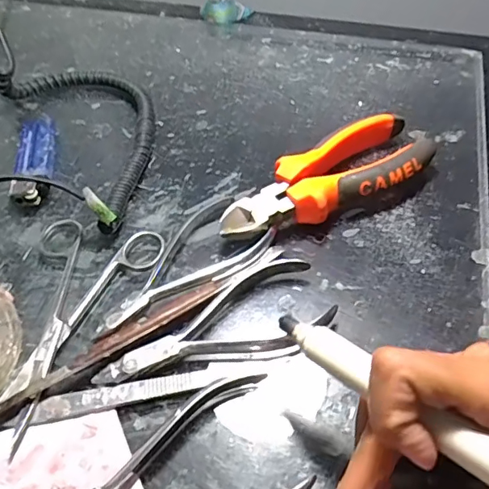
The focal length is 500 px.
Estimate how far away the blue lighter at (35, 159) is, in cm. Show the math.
Edges: (44, 113), (26, 205)
Physical size parallel to the image plane: about 6.5 cm
Size in the image = sqrt((44 - 26)^2 + (205 - 113)^2) = 94 px
Distance from the camera = focal length * physical size / size in the image = 500 * 6.5 / 94 = 34.6 cm
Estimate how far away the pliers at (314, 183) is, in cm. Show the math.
Edges: (223, 237), (431, 138)
Physical size parallel to the image plane: about 14.6 cm
Size in the image = sqrt((431 - 223)^2 + (237 - 138)^2) = 230 px
Distance from the camera = focal length * physical size / size in the image = 500 * 14.6 / 230 = 31.7 cm
